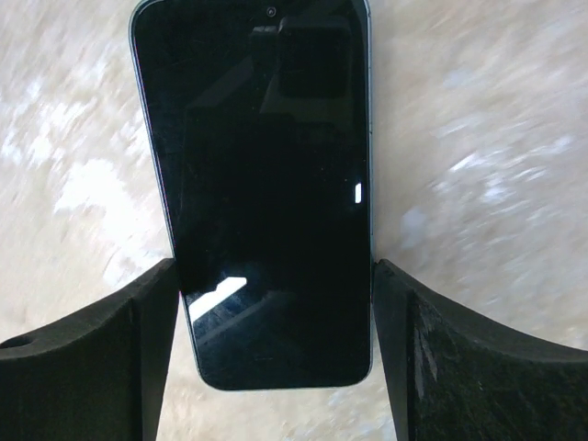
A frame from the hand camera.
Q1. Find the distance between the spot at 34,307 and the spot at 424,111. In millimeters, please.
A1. 189

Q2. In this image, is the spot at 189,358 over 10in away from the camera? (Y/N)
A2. N

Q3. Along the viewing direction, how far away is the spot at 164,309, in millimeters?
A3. 123

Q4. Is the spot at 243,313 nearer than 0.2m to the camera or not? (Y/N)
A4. Y

